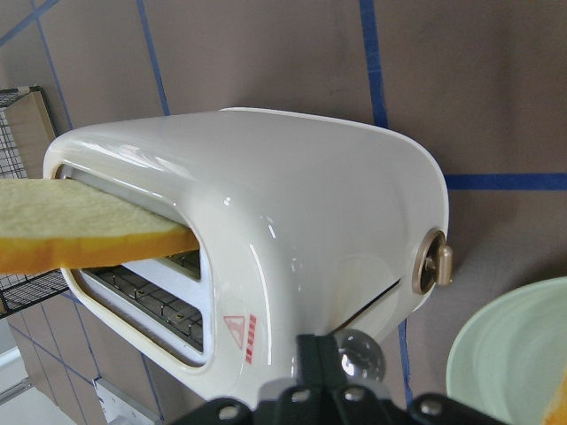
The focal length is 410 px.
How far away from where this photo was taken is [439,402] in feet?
0.344

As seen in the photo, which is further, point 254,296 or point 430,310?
point 430,310

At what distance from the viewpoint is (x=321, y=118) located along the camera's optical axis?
0.304 meters

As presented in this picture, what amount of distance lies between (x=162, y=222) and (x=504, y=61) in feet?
0.662

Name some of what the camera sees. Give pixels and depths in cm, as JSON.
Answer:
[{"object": "brass round knob", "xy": [431, 263], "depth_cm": 23.3}, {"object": "small silver lever knob", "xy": [360, 356], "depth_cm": 16.0}]

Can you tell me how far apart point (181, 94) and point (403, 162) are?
0.861 ft

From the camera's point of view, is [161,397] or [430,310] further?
[161,397]

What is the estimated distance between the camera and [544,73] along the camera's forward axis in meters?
0.215

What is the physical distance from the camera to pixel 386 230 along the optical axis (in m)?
0.203

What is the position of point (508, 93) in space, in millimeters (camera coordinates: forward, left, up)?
(229, -123, 65)

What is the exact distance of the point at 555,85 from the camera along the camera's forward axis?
0.214 meters

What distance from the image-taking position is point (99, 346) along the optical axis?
2.710ft

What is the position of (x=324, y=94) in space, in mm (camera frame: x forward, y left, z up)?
(304, -27, 86)

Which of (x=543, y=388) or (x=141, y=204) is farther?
(x=543, y=388)

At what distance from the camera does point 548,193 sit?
0.760ft

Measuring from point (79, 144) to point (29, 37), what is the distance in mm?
481

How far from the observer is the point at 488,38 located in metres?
0.226

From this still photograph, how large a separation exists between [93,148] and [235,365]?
0.139 meters
